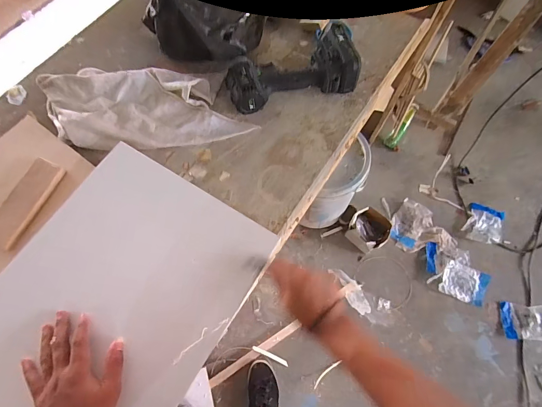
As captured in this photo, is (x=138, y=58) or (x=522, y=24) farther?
(x=522, y=24)

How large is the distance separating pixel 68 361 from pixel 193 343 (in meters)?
0.158

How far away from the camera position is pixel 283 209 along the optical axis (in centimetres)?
54.4

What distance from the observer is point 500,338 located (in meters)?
1.241

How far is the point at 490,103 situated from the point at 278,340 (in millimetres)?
1560

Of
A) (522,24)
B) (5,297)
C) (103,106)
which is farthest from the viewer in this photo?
(522,24)

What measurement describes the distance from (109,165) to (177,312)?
0.271 m

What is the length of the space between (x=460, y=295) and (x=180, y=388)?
4.036 ft

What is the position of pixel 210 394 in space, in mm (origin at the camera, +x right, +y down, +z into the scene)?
(-213, 672, 1126)

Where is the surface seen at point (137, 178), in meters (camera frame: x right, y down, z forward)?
(-0.222, -0.042, 0.527)

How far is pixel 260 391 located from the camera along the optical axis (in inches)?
43.51

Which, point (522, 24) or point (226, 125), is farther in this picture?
point (522, 24)

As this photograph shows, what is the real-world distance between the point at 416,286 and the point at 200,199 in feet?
3.635

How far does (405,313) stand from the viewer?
4.152 ft

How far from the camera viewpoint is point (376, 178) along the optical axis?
1494mm

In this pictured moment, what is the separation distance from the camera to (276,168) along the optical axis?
577 millimetres

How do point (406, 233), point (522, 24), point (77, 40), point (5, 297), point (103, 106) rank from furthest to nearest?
point (406, 233) → point (522, 24) → point (77, 40) → point (103, 106) → point (5, 297)

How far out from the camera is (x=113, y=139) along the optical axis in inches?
22.81

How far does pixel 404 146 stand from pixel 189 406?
1.418m

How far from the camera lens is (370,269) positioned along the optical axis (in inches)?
53.52

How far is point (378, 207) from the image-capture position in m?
1.450

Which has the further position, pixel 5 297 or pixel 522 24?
pixel 522 24

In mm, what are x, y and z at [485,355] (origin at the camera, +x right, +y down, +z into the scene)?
(796, 564, 1209)
